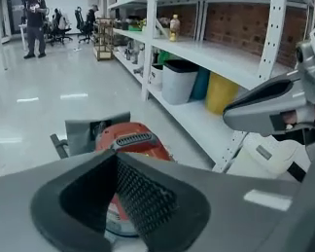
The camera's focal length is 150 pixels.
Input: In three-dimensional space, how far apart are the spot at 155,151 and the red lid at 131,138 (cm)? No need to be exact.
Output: 8 centimeters.
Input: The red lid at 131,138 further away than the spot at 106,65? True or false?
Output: False.
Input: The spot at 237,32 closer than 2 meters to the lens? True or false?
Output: True.
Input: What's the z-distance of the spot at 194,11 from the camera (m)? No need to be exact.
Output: 1.33 meters.
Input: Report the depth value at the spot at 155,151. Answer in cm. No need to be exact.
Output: 46 centimeters.
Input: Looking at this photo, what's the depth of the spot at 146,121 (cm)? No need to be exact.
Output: 124 centimeters.
